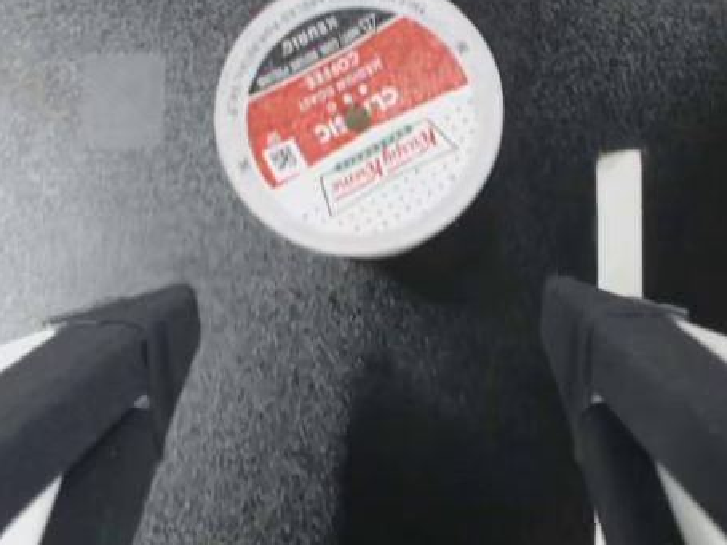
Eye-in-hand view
Query: Where along the depth axis is point [117, 8], counting from the camera?
Result: around 22.4 centimeters
Query: Where along the depth axis is the white tape strip at [619, 221], counting from the camera?
Result: around 21.0 centimeters
Query: Please tell me whether point [264, 32] or point [10, 144] is farther from the camera.
Result: point [10, 144]
Query: From point [264, 32], how far is the white tape strip at [619, 221]?
Result: around 8.3 centimeters
